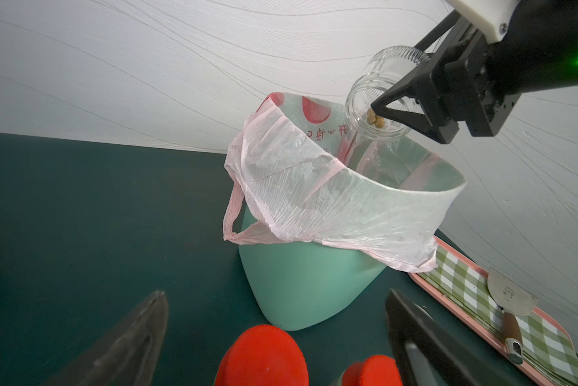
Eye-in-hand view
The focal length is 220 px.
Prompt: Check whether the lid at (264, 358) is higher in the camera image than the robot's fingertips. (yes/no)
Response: no

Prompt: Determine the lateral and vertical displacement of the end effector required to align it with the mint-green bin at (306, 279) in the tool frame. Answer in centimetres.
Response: right 3.5cm and down 11.6cm

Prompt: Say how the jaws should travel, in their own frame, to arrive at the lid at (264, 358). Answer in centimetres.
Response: left 0.8cm, down 10.2cm and forward 3.1cm

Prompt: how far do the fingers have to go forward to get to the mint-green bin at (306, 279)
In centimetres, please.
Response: 11.2cm

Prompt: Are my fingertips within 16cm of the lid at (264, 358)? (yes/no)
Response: yes

